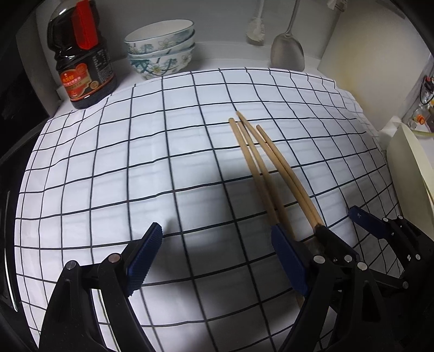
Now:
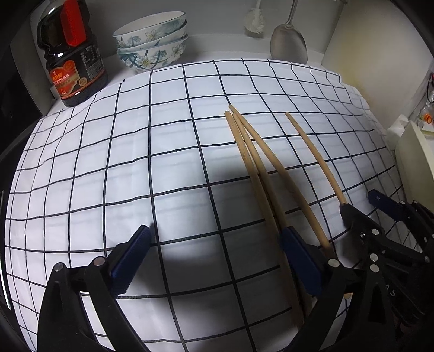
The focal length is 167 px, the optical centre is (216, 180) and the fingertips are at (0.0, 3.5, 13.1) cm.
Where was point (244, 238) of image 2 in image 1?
[253, 226]
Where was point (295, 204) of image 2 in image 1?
[293, 198]
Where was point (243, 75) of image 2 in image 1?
[247, 83]
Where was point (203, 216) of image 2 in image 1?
[219, 208]
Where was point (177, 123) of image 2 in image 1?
[191, 128]
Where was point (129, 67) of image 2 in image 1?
[139, 72]
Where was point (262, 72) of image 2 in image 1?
[263, 80]
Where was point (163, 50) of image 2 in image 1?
[174, 58]
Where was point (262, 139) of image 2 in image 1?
[265, 143]
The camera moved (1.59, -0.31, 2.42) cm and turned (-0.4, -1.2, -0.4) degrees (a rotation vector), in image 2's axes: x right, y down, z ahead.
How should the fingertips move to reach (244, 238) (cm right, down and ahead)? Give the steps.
Match in image 1: (253, 226)
Lens distortion: too large to triangulate
Depth by eye ≈ 11.8 cm
Right of the camera ≈ 2.1 cm
Down from the camera ≈ 4.3 cm
From the fingertips = (right, down, depth) - fingertips = (2.1, 4.3, 11.8) - (0.0, 3.5, 13.1) = (2.1, 0.8, -1.3) cm
Between the fingers? maybe
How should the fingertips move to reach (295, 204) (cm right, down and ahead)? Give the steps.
Match in image 1: (293, 198)
Lens distortion: small
Corrected for the turn = (293, 198) rotated by (0.4, 1.2, 0.4) degrees = (297, 198)
Parallax in y = 198 - 204 = -6 px, too small to triangulate
Depth by eye ≈ 13.1 cm
Right of the camera ≈ 6.7 cm
Down from the camera ≈ 2.0 cm
From the fingertips = (right, down, depth) - fingertips = (6.7, 2.0, 13.1) - (0.0, 3.5, 13.1) = (6.7, -1.5, 0.0) cm
Between the fingers? no
